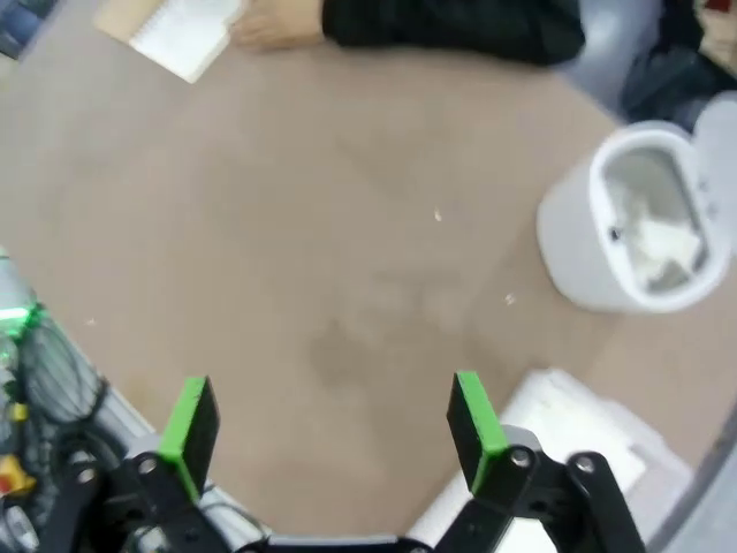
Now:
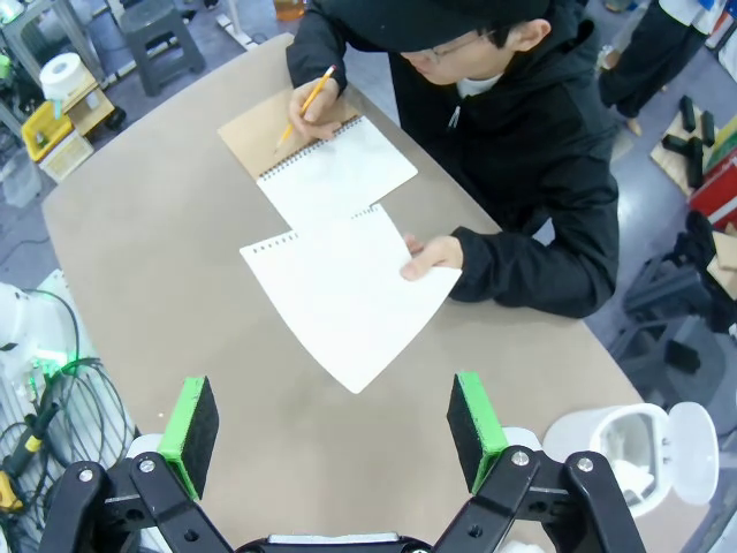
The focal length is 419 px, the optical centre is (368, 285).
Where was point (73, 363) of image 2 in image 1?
[32, 312]
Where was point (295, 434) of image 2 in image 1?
[222, 292]
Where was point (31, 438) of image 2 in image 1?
[16, 405]
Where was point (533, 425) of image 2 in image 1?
[519, 205]
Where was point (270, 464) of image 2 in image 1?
[205, 337]
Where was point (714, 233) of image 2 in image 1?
[698, 9]
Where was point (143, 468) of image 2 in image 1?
on the gripper
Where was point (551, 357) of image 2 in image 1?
[518, 116]
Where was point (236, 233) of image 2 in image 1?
[122, 103]
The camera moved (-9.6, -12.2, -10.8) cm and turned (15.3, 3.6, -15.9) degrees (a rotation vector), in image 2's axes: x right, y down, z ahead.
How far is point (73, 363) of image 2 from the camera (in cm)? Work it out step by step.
Same point in image 1: (32, 312)
Lens distortion: too large to triangulate
Depth by eye ≈ 63.7 cm
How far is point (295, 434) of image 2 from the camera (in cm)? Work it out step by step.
Same point in image 1: (222, 292)
Lens distortion: too large to triangulate
Depth by eye ≈ 51.1 cm
